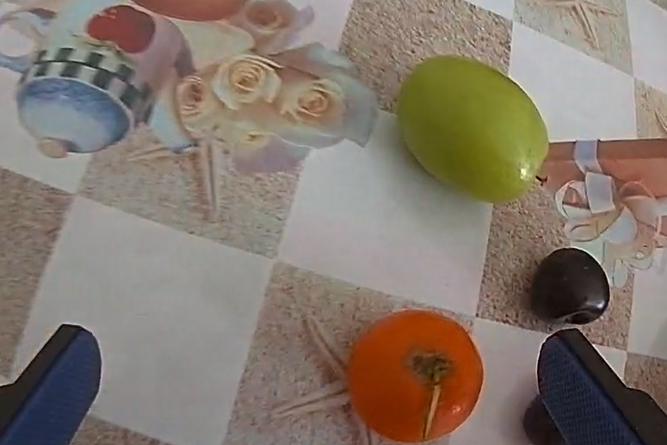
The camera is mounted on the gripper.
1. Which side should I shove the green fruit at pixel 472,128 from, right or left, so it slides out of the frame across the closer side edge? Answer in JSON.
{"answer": "left"}
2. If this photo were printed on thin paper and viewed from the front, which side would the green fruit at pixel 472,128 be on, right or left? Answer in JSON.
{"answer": "right"}
